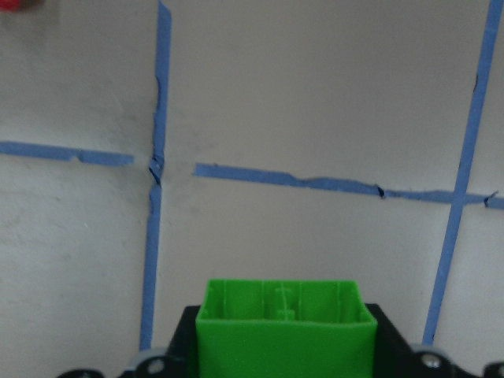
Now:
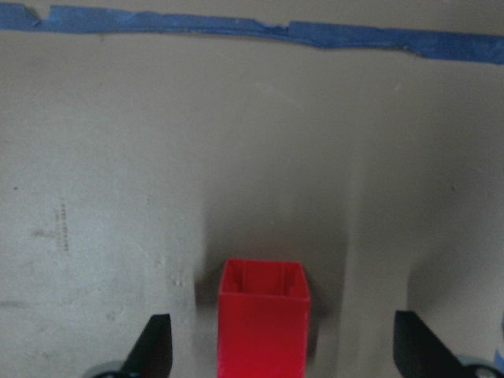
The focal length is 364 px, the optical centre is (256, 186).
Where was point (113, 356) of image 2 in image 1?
out of view
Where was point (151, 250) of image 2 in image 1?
out of view
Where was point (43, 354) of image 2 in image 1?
out of view
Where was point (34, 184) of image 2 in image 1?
out of view
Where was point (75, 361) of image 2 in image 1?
out of view
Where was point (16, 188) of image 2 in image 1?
out of view
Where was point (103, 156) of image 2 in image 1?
out of view
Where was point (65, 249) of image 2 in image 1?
out of view
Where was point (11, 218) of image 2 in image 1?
out of view
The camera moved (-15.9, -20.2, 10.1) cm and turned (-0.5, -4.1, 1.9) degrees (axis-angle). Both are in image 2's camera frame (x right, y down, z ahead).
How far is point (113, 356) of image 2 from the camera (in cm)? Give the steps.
In image 1: out of view, so can't triangulate
Estimated depth ≈ 16.5 cm
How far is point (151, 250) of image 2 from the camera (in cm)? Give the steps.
In image 1: out of view, so can't triangulate
Estimated depth ≈ 15.4 cm
